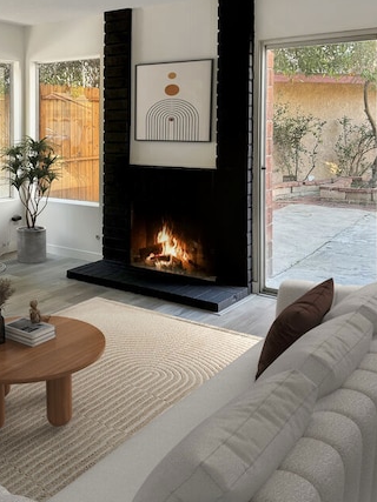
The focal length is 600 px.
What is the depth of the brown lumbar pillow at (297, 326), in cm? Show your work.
Edge pixels: (331, 278), (255, 379)
Real size ≈ 47.0 cm
Size in pixels = √((331 - 255)² + (379 - 278)²) = 126 px
Depth = focal length × real size / size in pixels = 600 × 47.0 / 126 = 223.8 cm
